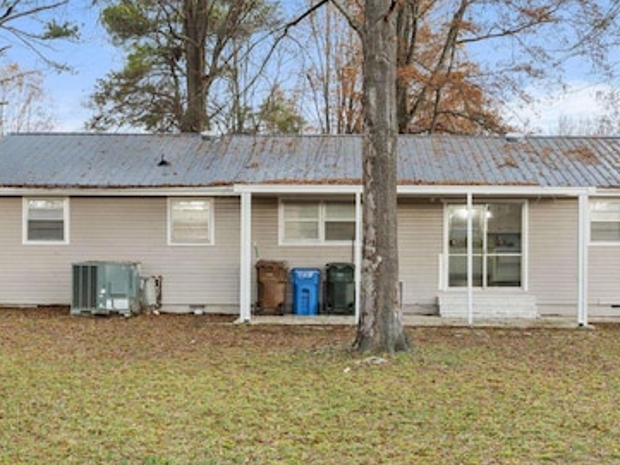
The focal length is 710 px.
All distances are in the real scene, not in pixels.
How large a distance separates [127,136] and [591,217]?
33.9ft

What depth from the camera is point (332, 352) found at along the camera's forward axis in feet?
31.0

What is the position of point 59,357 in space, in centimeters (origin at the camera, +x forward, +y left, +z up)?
(933, 323, -162)

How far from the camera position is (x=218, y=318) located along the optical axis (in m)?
13.9

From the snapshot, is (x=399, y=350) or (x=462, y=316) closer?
(x=399, y=350)

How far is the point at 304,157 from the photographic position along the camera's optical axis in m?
15.5

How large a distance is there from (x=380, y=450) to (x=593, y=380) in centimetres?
368

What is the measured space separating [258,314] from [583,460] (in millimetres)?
9697

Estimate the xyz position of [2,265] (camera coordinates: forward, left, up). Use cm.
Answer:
(1488, 626, -68)

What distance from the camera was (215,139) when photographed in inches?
646

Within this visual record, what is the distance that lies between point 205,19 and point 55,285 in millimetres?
11861

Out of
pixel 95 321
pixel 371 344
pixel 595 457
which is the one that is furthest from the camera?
pixel 95 321

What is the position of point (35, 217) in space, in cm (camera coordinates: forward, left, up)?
(1487, 559, 31)

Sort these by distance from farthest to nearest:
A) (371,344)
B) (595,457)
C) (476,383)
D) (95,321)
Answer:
(95,321), (371,344), (476,383), (595,457)

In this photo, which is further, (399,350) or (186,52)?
(186,52)

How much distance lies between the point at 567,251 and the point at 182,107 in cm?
1462

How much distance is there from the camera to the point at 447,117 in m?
23.0

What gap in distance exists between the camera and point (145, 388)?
7.42 meters

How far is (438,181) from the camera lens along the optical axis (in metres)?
13.2

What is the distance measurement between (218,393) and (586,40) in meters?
12.9

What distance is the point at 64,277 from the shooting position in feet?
48.6

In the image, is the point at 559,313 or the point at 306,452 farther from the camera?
the point at 559,313

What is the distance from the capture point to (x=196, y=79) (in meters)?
23.4
